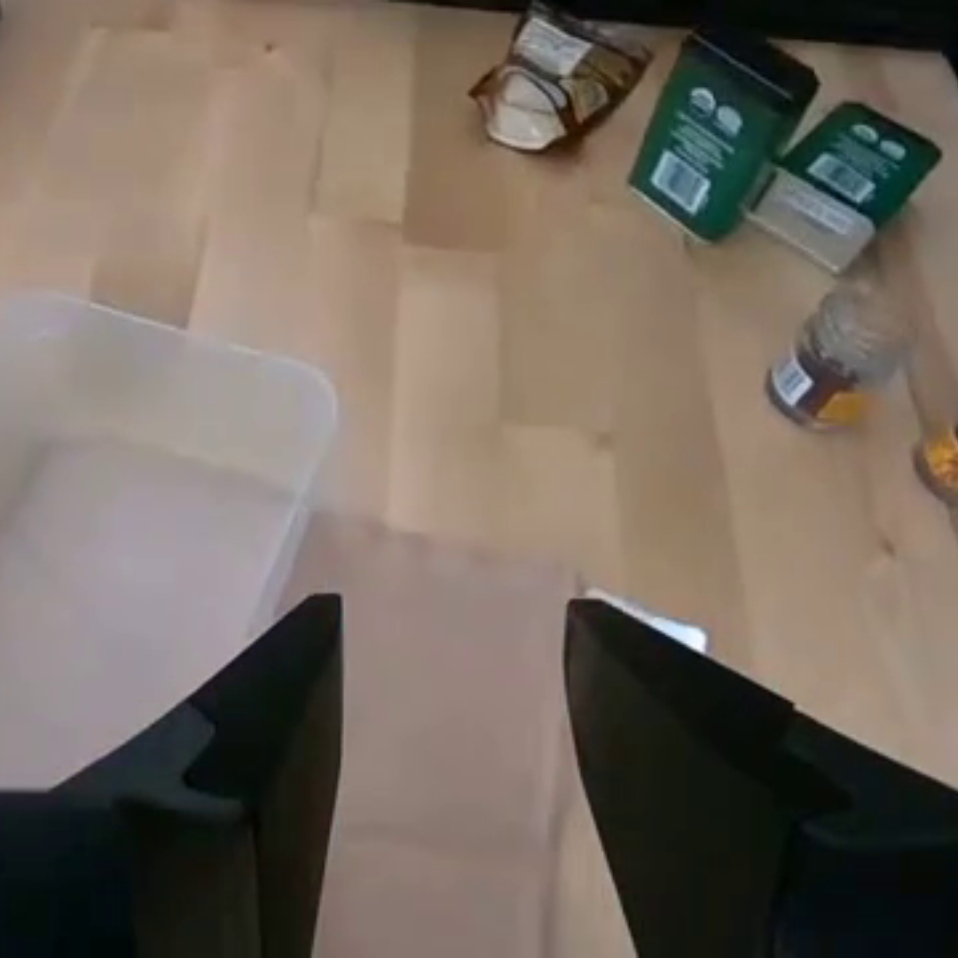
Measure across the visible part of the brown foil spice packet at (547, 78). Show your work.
True size ≈ 6.5 cm
Edges: (508, 51), (604, 117)
Size in pixels = √((604 - 508)² + (117 - 51)²) = 116 px
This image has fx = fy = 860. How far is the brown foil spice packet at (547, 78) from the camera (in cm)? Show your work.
Distance = focal length × true size / size in pixels = 860 × 6.5 / 116 = 48.2 cm
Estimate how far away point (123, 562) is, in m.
0.327
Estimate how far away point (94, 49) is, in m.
0.485
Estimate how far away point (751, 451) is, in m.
0.371
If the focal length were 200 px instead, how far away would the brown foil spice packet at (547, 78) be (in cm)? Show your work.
Distance = focal length × true size / size in pixels = 200 × 6.5 / 116 = 11.2 cm
